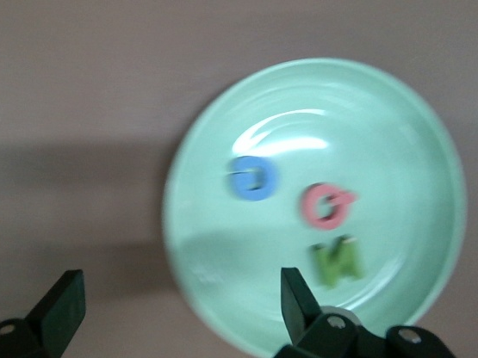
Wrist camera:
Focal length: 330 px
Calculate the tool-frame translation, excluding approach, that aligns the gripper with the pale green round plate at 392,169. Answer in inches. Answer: Shift 5.6 inches to the right and 1.6 inches up.
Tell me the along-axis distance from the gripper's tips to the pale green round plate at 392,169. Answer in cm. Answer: 7.2 centimeters.
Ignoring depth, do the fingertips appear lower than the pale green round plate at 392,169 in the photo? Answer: Yes.
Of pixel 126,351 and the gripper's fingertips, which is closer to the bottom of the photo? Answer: Pixel 126,351 is closer to the bottom edge than the gripper's fingertips.
